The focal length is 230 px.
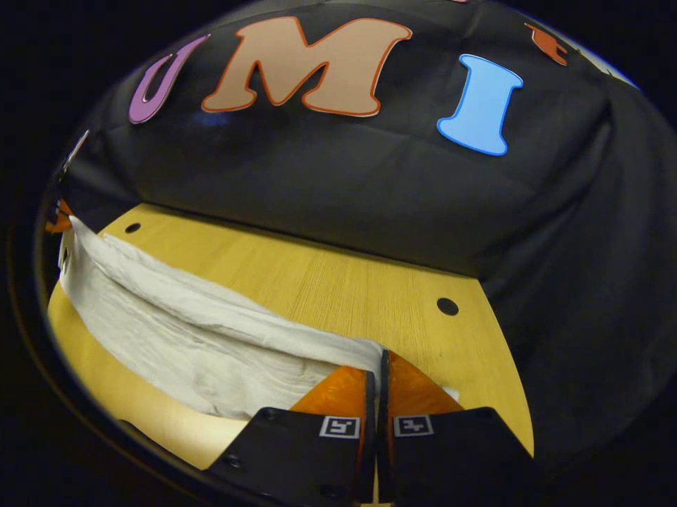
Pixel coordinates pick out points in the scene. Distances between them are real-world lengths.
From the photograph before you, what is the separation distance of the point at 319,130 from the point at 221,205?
286 millimetres

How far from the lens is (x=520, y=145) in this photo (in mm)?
296

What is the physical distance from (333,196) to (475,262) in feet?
1.298

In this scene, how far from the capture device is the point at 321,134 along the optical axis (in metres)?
0.356

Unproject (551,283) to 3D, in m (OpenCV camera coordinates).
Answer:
(0.628, 0.100, 0.441)

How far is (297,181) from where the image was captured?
417 mm

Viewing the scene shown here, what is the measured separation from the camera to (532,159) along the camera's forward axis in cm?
30.4

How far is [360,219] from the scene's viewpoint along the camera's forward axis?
45.9cm

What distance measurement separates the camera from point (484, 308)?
1.449 feet

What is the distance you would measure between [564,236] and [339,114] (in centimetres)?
65.8

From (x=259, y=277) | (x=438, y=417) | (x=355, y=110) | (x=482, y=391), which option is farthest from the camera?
(x=259, y=277)

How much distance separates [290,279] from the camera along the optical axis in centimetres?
42.9

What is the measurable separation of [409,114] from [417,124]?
26mm

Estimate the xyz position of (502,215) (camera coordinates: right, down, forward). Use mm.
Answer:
(363, -104, 402)

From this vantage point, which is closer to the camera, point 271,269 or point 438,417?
point 438,417

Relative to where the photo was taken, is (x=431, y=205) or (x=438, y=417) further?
(x=431, y=205)

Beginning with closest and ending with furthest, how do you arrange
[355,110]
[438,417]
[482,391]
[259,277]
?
[438,417] < [482,391] < [355,110] < [259,277]

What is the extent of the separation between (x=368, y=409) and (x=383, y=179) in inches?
16.08

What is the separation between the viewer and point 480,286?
1.694 feet

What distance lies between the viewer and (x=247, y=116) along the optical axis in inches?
13.18

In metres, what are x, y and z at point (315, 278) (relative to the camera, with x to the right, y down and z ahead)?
(-0.047, 0.056, 0.446)

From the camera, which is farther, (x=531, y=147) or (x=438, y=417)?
(x=531, y=147)

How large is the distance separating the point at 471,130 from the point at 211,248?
0.597 m
